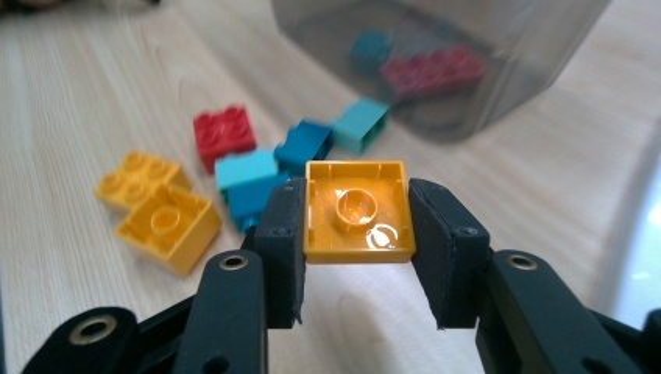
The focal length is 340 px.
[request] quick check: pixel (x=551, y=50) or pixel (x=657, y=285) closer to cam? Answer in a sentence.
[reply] Pixel (x=657, y=285) is nearer.
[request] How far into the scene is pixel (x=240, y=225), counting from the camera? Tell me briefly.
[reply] Looks like 16.0 cm.
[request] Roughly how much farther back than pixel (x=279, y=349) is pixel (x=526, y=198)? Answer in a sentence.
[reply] Pixel (x=526, y=198) sits 4.0 cm further back.
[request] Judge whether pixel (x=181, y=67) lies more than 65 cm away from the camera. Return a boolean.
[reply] false
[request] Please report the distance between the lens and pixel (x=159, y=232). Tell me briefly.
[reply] Approximately 14.6 cm.
